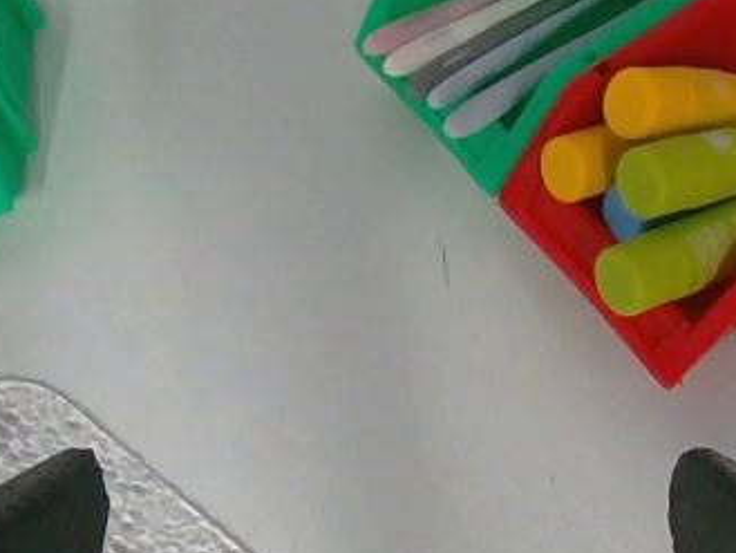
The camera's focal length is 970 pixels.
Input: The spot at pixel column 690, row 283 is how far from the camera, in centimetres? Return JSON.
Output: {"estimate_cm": 37.8}
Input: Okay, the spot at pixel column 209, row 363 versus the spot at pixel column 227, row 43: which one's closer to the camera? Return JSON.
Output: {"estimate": "spot at pixel column 209, row 363"}
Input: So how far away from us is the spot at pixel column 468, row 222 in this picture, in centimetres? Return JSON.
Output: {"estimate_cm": 48.0}
